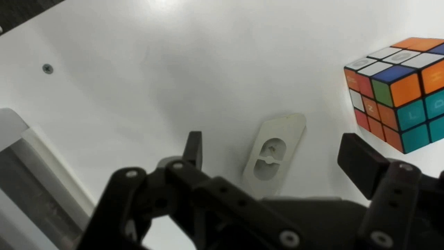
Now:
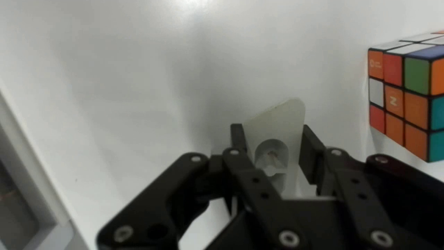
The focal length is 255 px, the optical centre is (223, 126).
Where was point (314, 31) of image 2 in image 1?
[298, 62]
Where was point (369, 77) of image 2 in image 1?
[349, 88]
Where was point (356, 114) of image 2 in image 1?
[344, 118]
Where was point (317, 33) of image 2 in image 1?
[301, 64]
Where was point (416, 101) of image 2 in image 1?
[386, 110]
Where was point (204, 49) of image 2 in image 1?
[212, 94]
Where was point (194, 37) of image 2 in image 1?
[203, 86]
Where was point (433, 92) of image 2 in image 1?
[395, 105]
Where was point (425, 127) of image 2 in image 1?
[396, 129]
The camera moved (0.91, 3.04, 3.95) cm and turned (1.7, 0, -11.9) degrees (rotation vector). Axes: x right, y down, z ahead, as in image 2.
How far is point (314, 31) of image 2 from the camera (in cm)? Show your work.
In image 1: (298, 62)
Lens distortion: small
Without the rotation = (298, 62) rotated by (-1.7, 0, 11.9) degrees = (308, 87)
Disparity in y = 87 - 31 = 56 px
Pixels from centre = 87 - 126 = -39 px
Depth = (focal length × move down - pixels from centre × move ahead) / disparity = (255 × 3.04 - (-39) × 3.95) / 56 = (775.2 - (-154.05)) / 56 = 929.25 / 56 = 16.6 cm
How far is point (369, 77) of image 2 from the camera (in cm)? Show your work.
In image 1: (349, 88)
Lens distortion: small
Without the rotation = (349, 88) rotated by (-1.7, 0, 11.9) degrees = (353, 122)
Disparity in y = 122 - 77 = 45 px
Pixels from centre = 122 - 126 = -4 px
Depth = (focal length × move down - pixels from centre × move ahead) / disparity = (255 × 3.04 - (-4) × 3.95) / 45 = (775.2 - (-15.8)) / 45 = 791 / 45 = 17.6 cm
